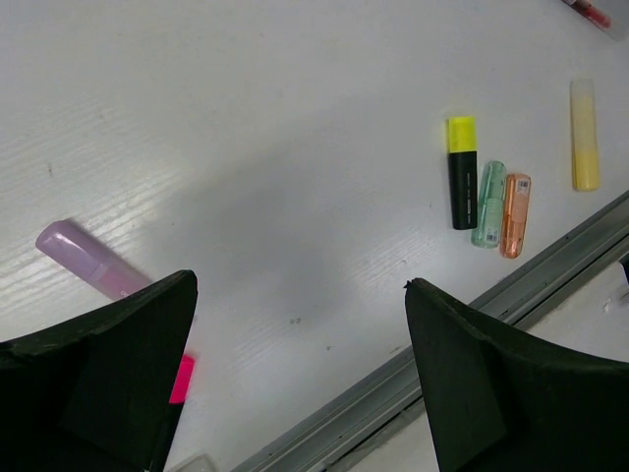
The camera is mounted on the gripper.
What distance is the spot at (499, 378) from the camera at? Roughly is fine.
7 centimetres

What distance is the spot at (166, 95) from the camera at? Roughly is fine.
28 centimetres

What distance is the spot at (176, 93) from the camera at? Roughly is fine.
28 centimetres

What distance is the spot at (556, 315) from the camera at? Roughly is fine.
42 centimetres

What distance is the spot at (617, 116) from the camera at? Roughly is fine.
44 centimetres

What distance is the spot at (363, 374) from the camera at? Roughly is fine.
35 centimetres

